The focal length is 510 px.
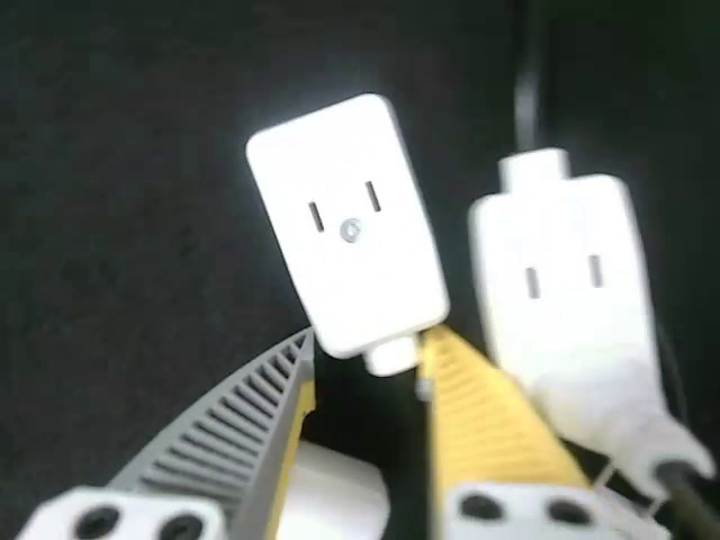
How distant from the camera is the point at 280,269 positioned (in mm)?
137

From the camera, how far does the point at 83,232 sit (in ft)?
0.445

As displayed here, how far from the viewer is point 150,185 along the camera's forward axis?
5.31 inches

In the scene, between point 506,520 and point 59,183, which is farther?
point 59,183

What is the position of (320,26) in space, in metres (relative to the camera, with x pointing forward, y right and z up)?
(0.132, -0.007, 0.061)

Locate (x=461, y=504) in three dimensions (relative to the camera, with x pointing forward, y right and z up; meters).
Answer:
(0.075, 0.017, -0.035)

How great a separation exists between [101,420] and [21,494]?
0.103 ft

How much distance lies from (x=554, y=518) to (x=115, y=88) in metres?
0.136

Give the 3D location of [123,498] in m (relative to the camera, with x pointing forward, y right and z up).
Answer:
(0.072, -0.031, -0.033)

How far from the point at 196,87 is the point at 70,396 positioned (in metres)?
0.089

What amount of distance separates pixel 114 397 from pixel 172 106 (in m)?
0.079

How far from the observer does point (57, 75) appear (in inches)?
5.23

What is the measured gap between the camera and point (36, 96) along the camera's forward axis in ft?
0.438

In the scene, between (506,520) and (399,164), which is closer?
(506,520)

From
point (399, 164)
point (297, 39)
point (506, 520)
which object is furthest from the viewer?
point (297, 39)

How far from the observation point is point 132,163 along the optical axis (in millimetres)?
135

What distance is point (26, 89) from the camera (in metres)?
0.133

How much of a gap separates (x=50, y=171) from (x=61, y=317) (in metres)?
0.039

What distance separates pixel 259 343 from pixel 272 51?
77mm

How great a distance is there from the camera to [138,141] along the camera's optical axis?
13.4cm

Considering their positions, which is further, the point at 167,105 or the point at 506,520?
the point at 167,105

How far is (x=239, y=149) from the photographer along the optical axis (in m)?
0.135

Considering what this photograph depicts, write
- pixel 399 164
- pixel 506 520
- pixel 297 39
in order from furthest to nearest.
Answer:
pixel 297 39 > pixel 399 164 > pixel 506 520
